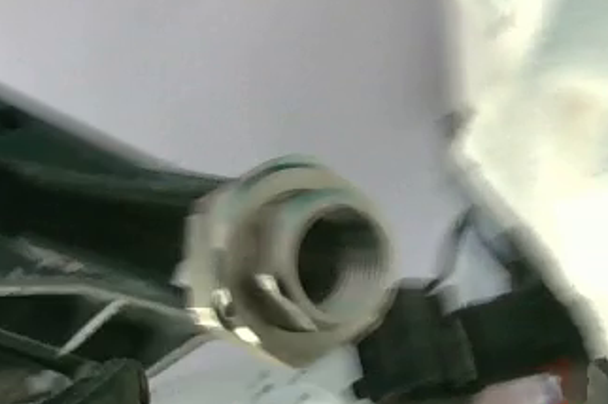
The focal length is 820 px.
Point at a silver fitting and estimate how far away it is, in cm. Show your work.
Position in the image: (289, 252)
Edge pixels: (194, 313), (376, 217)
Span in the image = sqrt((376 - 194)**2 + (313 - 217)**2) = 206 px
True span ~ 4.0 cm
Distance from the camera = focal length * true span / span in the image = 820 * 4.0 / 206 = 15.9 cm
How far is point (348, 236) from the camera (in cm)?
15.7
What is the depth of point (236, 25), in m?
0.742
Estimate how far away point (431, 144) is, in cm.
85.0
